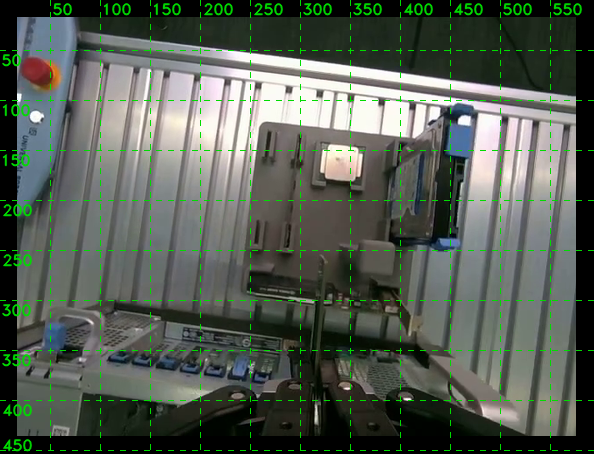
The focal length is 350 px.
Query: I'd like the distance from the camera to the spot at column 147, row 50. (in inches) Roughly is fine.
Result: 17
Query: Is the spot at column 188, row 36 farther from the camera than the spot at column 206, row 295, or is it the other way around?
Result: spot at column 188, row 36
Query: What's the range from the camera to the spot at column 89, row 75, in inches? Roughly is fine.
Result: 17
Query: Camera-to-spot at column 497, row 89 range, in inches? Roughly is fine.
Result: 17
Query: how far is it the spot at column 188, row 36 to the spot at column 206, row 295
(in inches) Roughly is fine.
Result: 47
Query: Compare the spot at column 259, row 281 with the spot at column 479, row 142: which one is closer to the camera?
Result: spot at column 259, row 281
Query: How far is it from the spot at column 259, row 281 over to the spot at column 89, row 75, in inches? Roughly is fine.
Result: 14
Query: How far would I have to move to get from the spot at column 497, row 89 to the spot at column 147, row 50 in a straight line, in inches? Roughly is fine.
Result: 18
